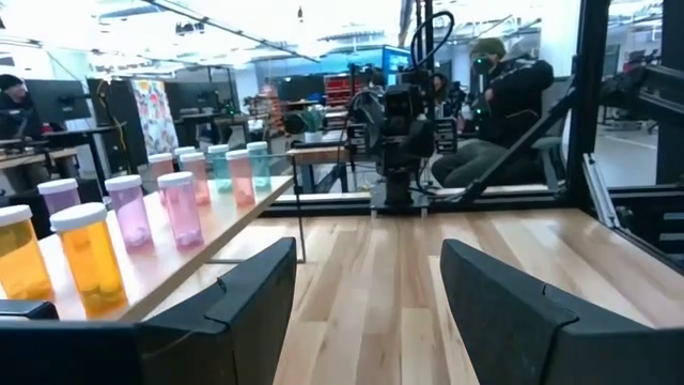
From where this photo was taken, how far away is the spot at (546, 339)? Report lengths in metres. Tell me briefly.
Approximately 0.06 meters.
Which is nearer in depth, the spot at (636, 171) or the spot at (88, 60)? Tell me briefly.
The spot at (636, 171) is in front.
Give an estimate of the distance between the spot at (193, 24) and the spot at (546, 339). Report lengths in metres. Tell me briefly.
approx 5.49 meters
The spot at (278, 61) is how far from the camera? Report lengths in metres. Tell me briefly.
It's about 4.62 meters away.
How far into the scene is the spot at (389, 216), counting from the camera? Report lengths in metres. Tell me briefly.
Depth: 0.74 meters.
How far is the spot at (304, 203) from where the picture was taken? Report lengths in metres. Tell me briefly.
Its depth is about 0.84 meters.
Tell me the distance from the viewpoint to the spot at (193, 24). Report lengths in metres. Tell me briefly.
4.60 meters, roughly.
